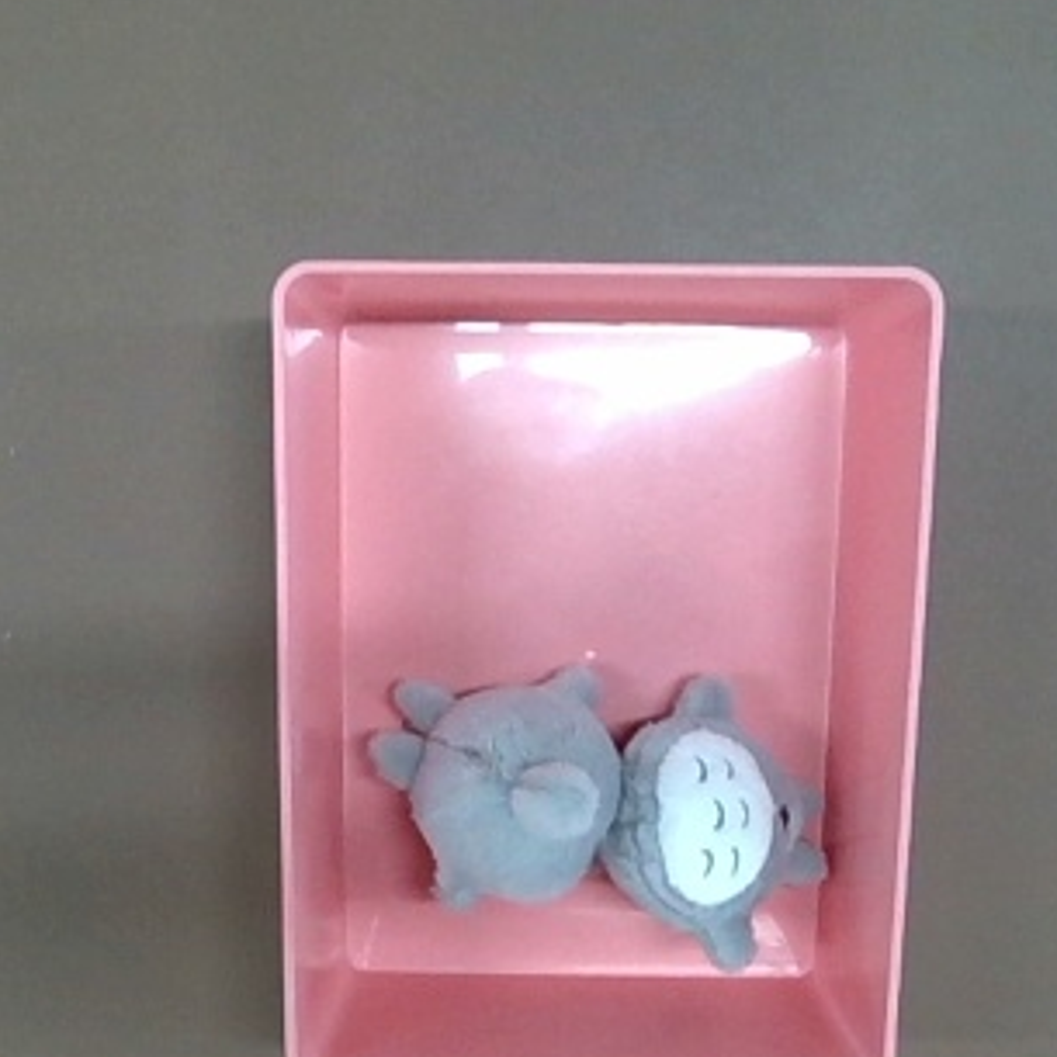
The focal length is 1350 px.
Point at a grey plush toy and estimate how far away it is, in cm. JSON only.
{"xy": [708, 836], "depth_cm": 53.8}
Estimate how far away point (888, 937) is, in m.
0.530
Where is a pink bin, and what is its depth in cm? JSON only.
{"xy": [639, 473], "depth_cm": 58.6}
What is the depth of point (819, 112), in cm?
55.7
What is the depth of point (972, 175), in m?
0.560
